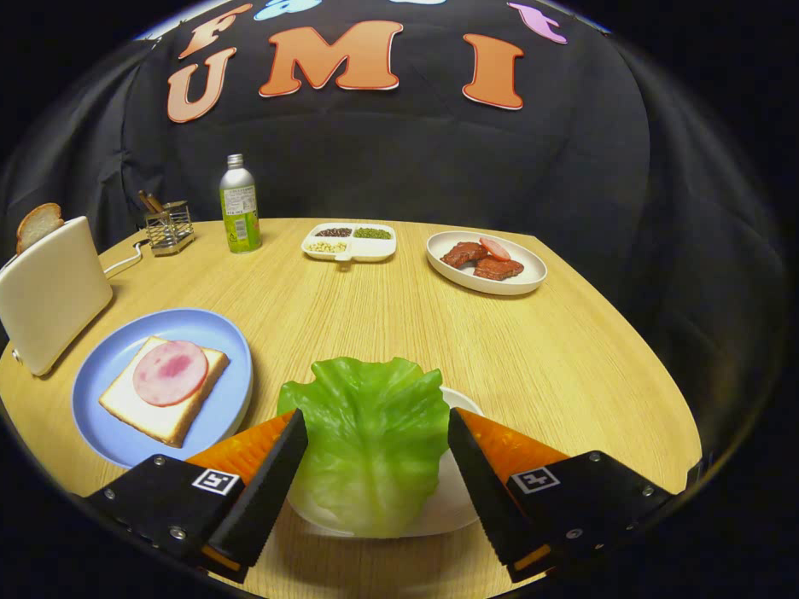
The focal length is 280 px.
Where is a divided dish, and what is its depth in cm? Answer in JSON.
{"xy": [349, 241], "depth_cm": 47.8}
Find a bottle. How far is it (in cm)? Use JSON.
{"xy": [239, 205], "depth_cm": 40.9}
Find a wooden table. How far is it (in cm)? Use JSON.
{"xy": [355, 317], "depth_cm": 31.9}
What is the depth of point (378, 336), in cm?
29.2
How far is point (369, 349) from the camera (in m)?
0.274
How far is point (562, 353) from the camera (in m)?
0.270
